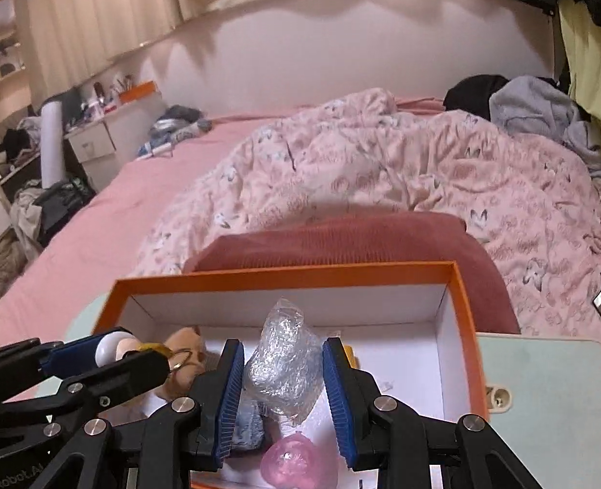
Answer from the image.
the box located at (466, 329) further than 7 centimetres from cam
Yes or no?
yes
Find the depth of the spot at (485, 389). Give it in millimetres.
104 millimetres
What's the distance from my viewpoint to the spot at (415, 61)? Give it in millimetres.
924 millimetres
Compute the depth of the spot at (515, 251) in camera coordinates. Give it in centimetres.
42.7 centimetres
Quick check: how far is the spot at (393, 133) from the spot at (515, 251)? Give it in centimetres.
40.0 centimetres
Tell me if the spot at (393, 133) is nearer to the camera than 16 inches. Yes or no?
no
